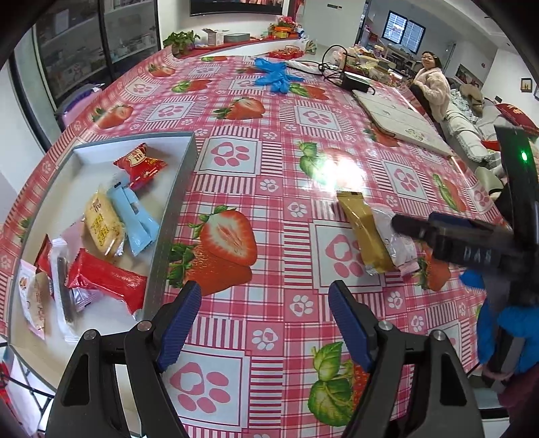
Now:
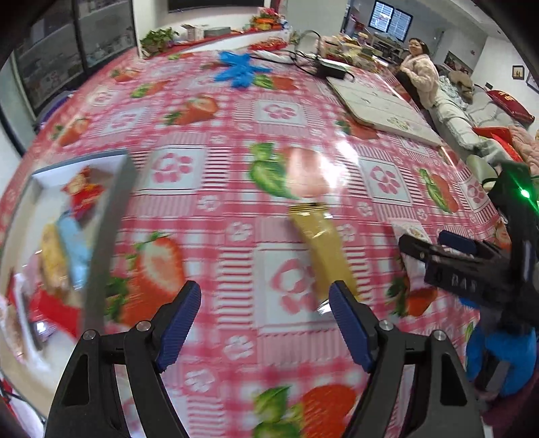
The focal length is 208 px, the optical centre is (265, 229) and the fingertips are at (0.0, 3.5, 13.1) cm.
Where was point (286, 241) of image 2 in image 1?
[334, 220]
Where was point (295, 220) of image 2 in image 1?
[342, 203]
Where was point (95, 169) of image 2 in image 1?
[151, 148]
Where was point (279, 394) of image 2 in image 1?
[333, 350]
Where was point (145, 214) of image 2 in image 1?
[209, 190]
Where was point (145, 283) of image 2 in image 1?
[212, 249]
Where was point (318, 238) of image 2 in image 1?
[360, 218]
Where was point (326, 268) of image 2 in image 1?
[369, 241]
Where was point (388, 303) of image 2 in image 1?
[413, 276]
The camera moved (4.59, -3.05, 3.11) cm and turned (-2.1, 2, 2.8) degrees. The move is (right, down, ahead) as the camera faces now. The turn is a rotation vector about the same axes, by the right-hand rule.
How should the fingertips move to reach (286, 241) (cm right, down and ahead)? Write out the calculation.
Match in image 1: (334, 220)
Lens distortion: too large to triangulate
Depth by eye ≈ 17.5 cm
Right of the camera = (x − centre x) × depth ÷ focal length = (286 − 265) × 17.5 ÷ 208 = 1.8 cm
Down from the camera = (y − centre y) × depth ÷ focal length = (241 − 229) × 17.5 ÷ 208 = 1.0 cm
Offset = (right, down, depth) − fingertips = (1.8, 1.0, 17.5) − (0.0, 3.5, 13.1) = (1.8, -2.5, 4.4) cm
Is that point where the fingertips would close? no
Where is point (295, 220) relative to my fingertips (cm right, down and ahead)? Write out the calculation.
Match in image 1: (342, 203)
Lens distortion: too large to triangulate
Depth by eye ≈ 17.4 cm
Right of the camera = (x − centre x) × depth ÷ focal length = (295 − 265) × 17.4 ÷ 208 = 2.5 cm
Down from the camera = (y − centre y) × depth ÷ focal length = (220 − 229) × 17.4 ÷ 208 = -0.8 cm
Offset = (right, down, depth) − fingertips = (2.5, -0.8, 17.4) − (0.0, 3.5, 13.1) = (2.5, -4.3, 4.3) cm
Is that point where the fingertips would close? no
